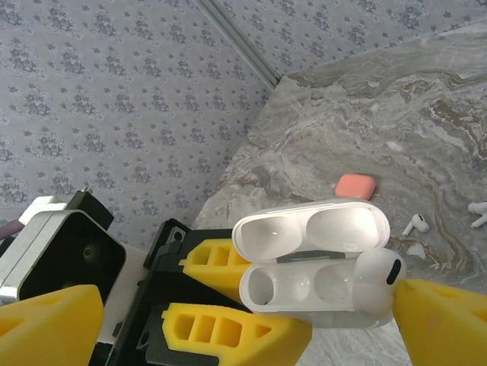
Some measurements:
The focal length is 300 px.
1. Does the small orange-pink case at pixel column 354, row 186 fall inside the left half of the frame?
No
2. To slip past the white earbud at pixel column 379, row 268 without contact, should the gripper travel along the right or left part of the frame?
Left
